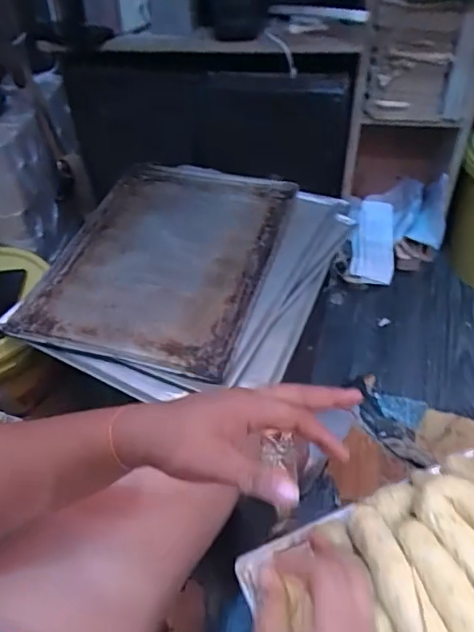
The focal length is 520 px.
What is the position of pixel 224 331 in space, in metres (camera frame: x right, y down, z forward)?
(-0.018, 0.021, 0.714)

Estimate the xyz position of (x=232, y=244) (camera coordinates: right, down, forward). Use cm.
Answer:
(-0.7, -11.5, 84.5)

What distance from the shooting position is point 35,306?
0.776 meters

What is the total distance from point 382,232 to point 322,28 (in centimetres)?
47.7

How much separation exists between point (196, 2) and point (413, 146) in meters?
0.566

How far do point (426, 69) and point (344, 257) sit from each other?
1.462 ft

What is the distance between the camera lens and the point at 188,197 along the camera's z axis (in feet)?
3.180

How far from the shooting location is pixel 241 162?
3.834ft

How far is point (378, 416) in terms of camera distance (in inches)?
39.08

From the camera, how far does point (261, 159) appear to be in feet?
3.712

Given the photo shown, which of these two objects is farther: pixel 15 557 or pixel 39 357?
pixel 39 357

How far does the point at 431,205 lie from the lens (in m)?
1.178

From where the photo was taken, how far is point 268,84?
0.989 metres

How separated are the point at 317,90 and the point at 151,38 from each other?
34.2cm

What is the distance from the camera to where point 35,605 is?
41.9 cm

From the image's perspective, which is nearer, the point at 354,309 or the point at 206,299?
the point at 206,299

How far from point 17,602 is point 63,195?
0.775 metres

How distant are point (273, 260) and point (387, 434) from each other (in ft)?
1.368

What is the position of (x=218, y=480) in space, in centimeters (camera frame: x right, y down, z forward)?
(-1.2, 10.5, 33.4)

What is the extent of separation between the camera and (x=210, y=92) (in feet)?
3.496

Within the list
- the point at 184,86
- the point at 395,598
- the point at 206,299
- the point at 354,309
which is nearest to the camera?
the point at 395,598

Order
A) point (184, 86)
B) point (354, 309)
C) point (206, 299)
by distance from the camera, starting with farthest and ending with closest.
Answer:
point (354, 309) → point (184, 86) → point (206, 299)

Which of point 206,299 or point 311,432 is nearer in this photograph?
point 311,432
